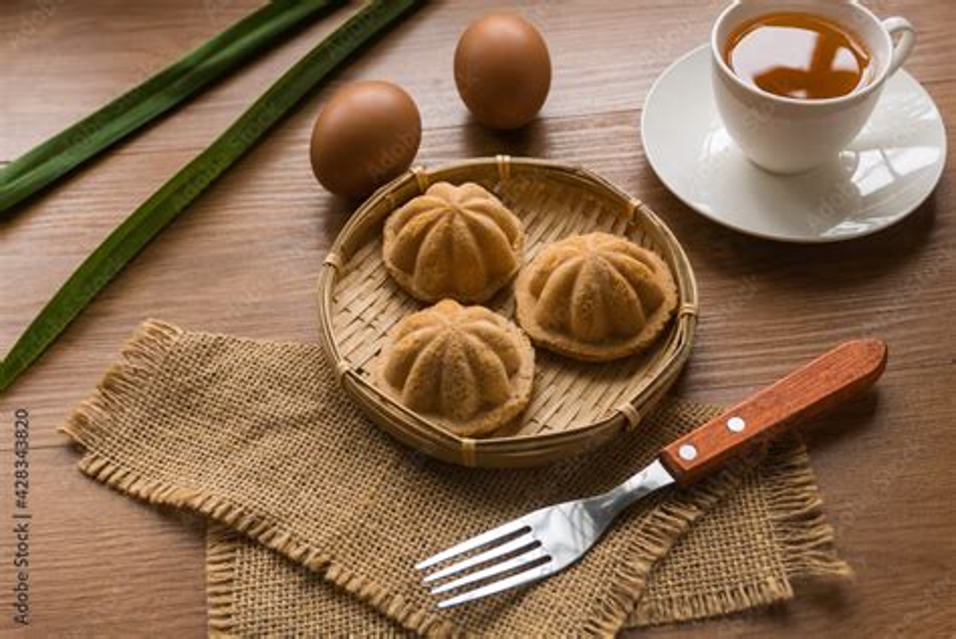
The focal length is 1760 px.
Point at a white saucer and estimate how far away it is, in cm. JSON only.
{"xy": [803, 196], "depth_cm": 80.6}
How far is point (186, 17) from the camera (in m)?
0.905
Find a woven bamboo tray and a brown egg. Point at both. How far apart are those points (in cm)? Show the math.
Woven bamboo tray: at (557, 377), depth: about 75.1 cm
Brown egg: at (364, 138), depth: about 79.6 cm
Difference in the image plane: about 13.7 cm
Depth difference = 79.6 - 75.1 = 4.5 cm
Total distance = sqrt(difference in the image plane^2 + depth difference^2) = sqrt(13.7^2 + 4.5^2) = 14.4 cm
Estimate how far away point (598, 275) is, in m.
0.744
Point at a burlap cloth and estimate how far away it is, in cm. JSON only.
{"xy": [404, 504], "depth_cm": 71.7}
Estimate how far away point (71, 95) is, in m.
0.871
